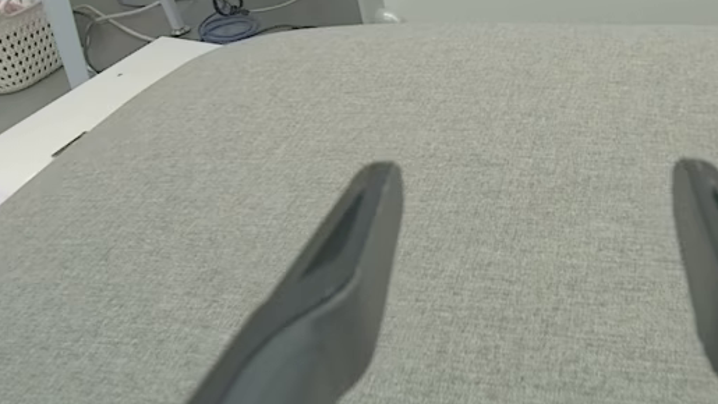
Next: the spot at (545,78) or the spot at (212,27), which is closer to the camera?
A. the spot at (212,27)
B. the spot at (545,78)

B.

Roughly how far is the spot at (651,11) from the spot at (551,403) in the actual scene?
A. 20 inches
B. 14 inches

A.

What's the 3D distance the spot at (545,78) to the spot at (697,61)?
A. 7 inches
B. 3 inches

B.

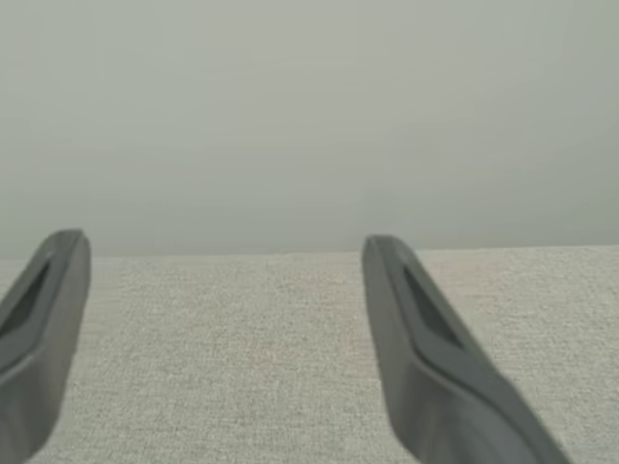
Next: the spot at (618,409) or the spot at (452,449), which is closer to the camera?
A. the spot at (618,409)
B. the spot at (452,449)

B.

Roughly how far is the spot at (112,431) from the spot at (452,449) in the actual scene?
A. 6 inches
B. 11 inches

B.

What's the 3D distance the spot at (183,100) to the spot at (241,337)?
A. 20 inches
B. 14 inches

B.

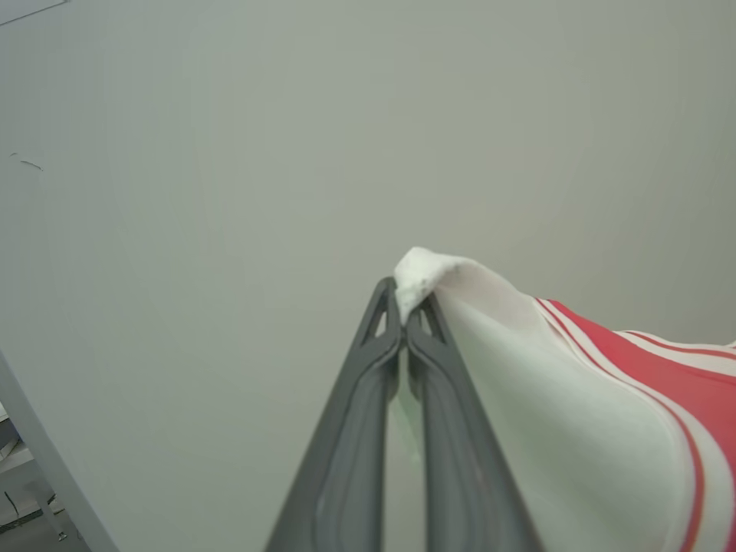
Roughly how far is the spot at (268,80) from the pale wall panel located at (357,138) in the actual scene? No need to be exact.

4 inches

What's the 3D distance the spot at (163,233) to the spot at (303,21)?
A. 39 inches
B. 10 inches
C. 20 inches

B.

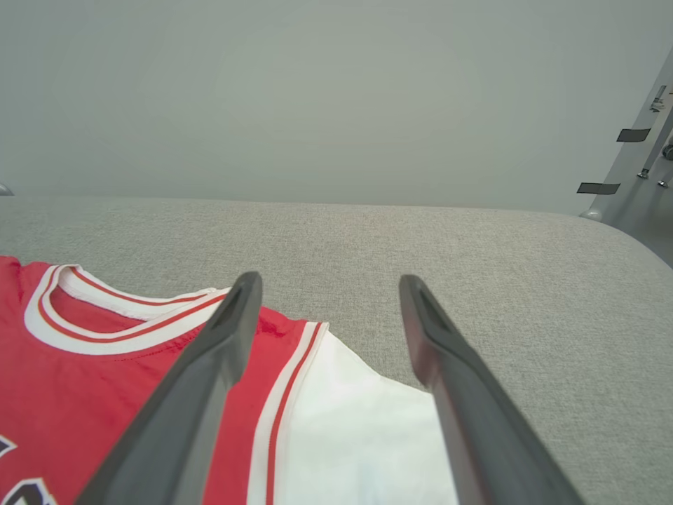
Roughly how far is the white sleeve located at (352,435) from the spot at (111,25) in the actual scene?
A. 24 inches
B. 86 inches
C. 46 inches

A.

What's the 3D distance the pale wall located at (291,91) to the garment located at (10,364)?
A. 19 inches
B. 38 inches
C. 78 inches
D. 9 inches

A.

